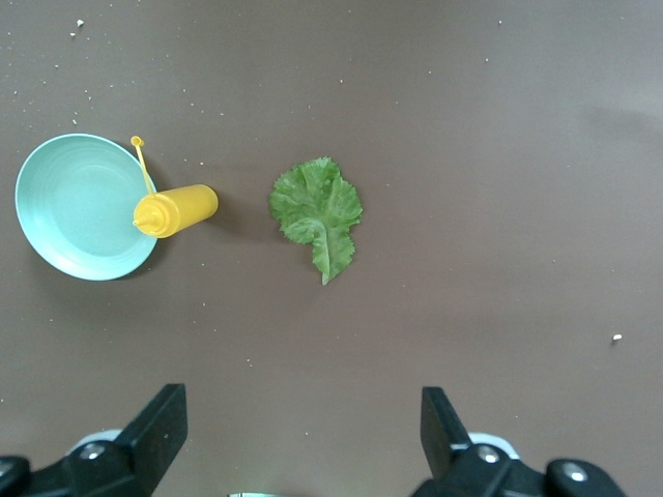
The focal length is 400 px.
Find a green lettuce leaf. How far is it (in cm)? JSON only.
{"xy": [319, 211], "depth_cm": 54.2}
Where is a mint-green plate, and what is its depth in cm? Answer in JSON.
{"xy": [77, 207], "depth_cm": 55.5}
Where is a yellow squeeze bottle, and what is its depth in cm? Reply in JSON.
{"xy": [176, 210], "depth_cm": 41.9}
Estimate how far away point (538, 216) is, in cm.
54.5
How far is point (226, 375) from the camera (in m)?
0.611
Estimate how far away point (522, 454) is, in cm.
62.5
